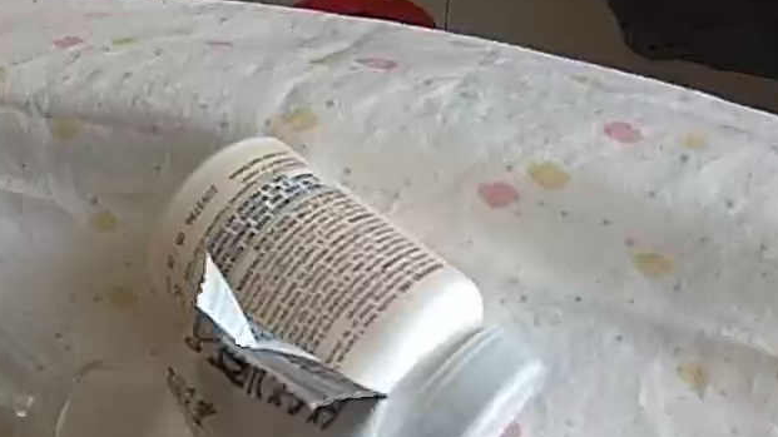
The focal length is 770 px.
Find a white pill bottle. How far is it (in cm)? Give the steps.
Pixel: (317, 268)
Edges: (186, 177), (498, 435)
Size in the image = sqrt((498 - 186)**2 + (435 - 177)**2) = 405 px
True size ~ 8.4 cm
Distance = focal length * true size / size in the image = 770 * 8.4 / 405 = 16.0 cm
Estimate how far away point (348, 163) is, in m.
0.194
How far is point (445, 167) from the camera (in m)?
0.187
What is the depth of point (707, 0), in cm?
114.7
